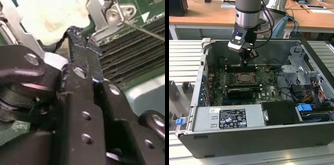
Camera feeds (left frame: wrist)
distance camera the surface at x=61, y=49
Answer in centimetres. Leave out the unit. 15.3
Given the surface at x=106, y=84 and the surface at x=134, y=98, return the one closer to the camera. surface at x=106, y=84
Please estimate how far the surface at x=108, y=37 lies from the surface at x=134, y=98. Answer in centimetres. Leave out the unit. 5.7
please estimate depth for the surface at x=91, y=32
Answer in centimetres. Leave out the unit. 23.0
Identify the one closer to the camera: the surface at x=108, y=37 or the surface at x=65, y=66. surface at x=65, y=66
